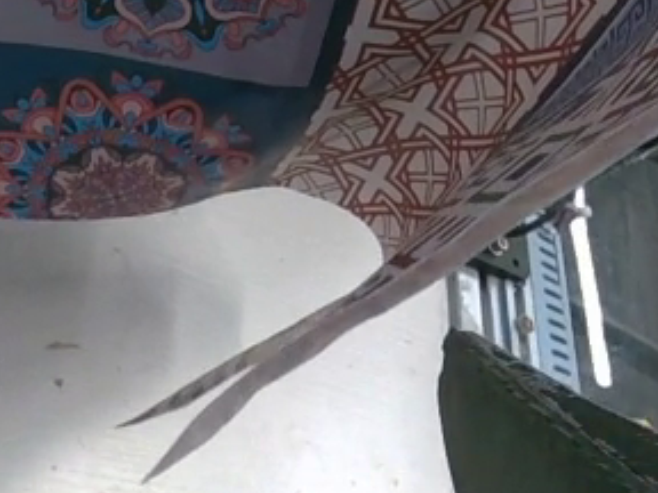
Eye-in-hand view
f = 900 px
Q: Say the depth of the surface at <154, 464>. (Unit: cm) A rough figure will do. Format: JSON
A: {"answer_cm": 38}
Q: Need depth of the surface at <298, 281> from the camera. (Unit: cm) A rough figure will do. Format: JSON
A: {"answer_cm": 48}
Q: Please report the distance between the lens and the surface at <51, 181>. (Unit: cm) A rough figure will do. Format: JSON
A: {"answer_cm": 35}
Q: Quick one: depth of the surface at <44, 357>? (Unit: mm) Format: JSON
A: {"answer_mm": 364}
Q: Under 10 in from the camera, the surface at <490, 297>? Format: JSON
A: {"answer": false}
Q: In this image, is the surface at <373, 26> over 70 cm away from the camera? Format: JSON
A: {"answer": false}
